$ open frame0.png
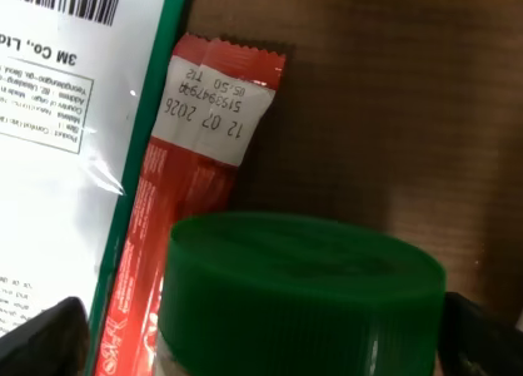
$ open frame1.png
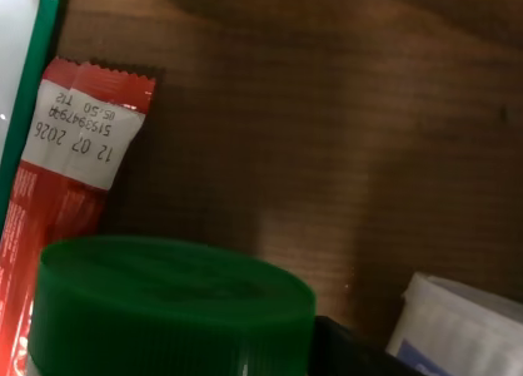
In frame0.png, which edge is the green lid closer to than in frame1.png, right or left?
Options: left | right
right
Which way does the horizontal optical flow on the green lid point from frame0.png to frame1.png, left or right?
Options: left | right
left
